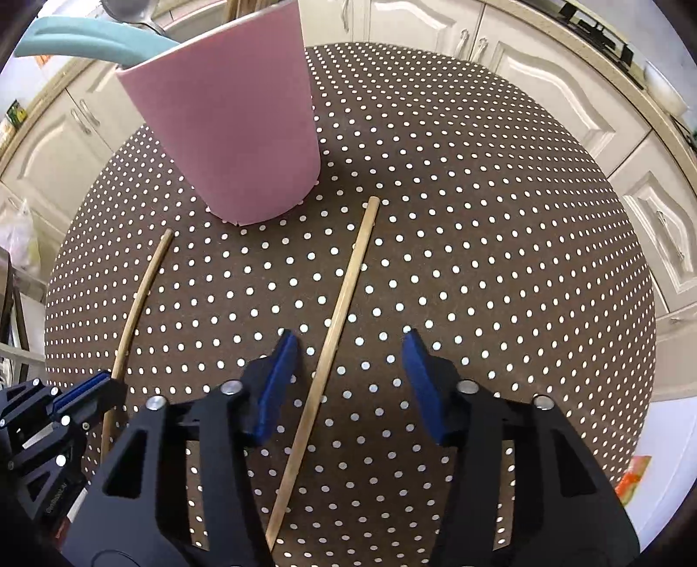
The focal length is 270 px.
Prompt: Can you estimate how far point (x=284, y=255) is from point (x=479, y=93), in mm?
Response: 217

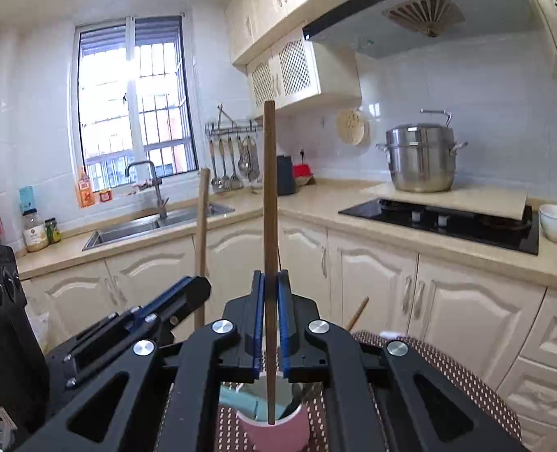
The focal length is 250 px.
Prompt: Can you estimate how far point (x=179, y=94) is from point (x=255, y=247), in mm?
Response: 1248

